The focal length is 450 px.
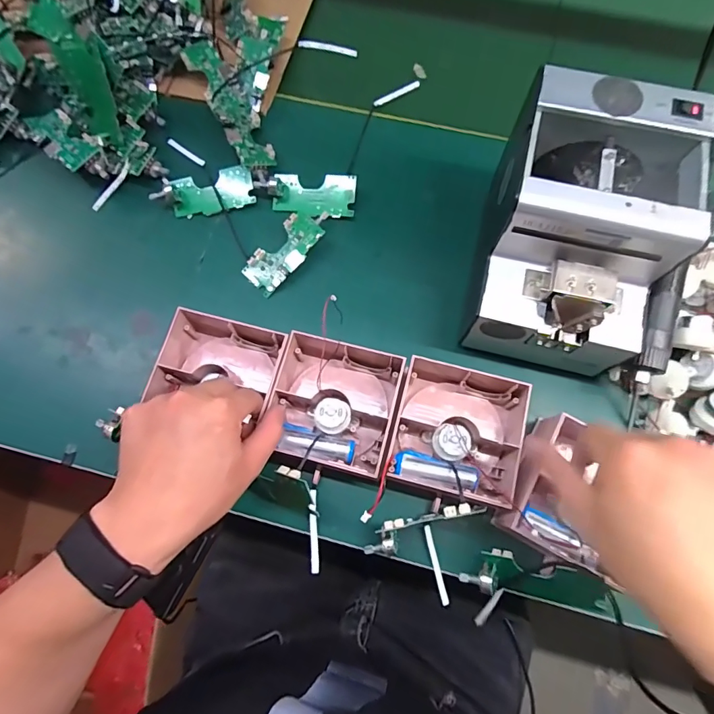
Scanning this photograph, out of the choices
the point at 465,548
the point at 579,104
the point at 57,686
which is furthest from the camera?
the point at 465,548

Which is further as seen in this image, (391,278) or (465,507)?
(391,278)

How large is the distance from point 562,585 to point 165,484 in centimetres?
29.6

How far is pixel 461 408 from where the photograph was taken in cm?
40.0

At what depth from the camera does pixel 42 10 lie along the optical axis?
18.25 inches

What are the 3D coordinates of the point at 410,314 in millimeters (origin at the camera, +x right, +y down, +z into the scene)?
(58, -46, 483)

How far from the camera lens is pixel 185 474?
277 millimetres

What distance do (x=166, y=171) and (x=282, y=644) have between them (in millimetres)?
497

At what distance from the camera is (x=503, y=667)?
46.7 cm

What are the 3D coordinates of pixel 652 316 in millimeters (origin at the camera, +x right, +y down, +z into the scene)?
(237, -32, 358)

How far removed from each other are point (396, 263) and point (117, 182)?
28.7 centimetres

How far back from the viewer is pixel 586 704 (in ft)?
3.055

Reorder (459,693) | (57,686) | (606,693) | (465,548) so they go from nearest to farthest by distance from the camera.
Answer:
(57,686), (465,548), (459,693), (606,693)

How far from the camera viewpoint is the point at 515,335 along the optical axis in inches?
14.06

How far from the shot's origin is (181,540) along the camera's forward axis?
280mm

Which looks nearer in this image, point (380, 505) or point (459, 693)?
point (380, 505)

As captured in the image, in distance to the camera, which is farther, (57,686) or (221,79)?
(221,79)

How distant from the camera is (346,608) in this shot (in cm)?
48.1

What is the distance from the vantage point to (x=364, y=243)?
461 mm

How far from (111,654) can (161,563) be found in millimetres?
840

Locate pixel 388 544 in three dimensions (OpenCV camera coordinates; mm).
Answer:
(25, 148, 351)

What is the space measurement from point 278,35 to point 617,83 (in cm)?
36.8

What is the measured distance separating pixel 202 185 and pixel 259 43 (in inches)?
6.79
